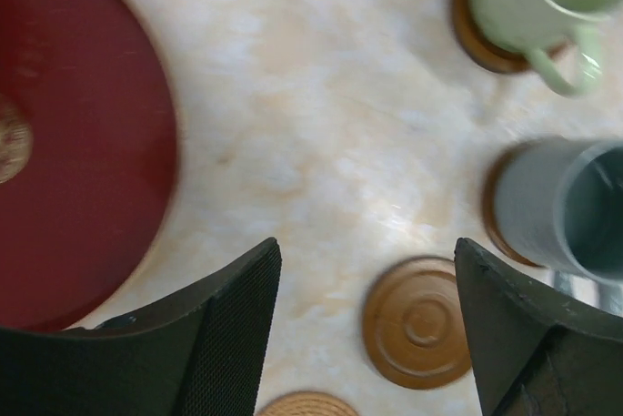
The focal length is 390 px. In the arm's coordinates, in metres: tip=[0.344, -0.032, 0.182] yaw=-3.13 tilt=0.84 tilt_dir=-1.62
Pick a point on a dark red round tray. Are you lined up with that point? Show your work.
Dark red round tray: at (75, 120)
Going straight down, the gripper lands at: (354, 216)
Offset right in the image ≈ -0.204 m
Offset up in the image ≈ 0.071 m
Image right, in the arm's axes = (cos(yaw), sin(yaw)) = (cos(-3.13), sin(-3.13)) = (-1.000, -0.012)
Image up, in the arm's axes = (-sin(yaw), cos(yaw)) = (0.012, -1.000)
Move = offset right × image right + offset up × image up = -0.204 × (-1.000, -0.012) + 0.071 × (0.012, -1.000) = (0.205, -0.069) m
Target = tip + move = (0.344, -0.032) + (0.205, -0.069) = (0.549, -0.101) m
Distance to move = √(0.205² + (-0.069)²) = 0.216 m
Lined up (within 0.02 m)? 0.216 ≥ 0.02, so no
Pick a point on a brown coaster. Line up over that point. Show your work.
Brown coaster: at (416, 343)
Going straight down, the gripper lands at: (354, 216)
Offset right in the image ≈ 0.050 m
Offset up in the image ≈ -0.105 m
Image right, in the arm's axes = (cos(yaw), sin(yaw)) = (cos(-3.13), sin(-3.13)) = (-1.000, -0.012)
Image up, in the arm's axes = (-sin(yaw), cos(yaw)) = (0.012, -1.000)
Move = offset right × image right + offset up × image up = 0.050 × (-1.000, -0.012) + (-0.105) × (0.012, -1.000) = (-0.051, 0.104) m
Target = tip + move = (0.344, -0.032) + (-0.051, 0.104) = (0.293, 0.072) m
Distance to move = √((-0.051)² + 0.104²) = 0.116 m
Already lined up (within 0.02 m)? 0.116 ≥ 0.02, so no
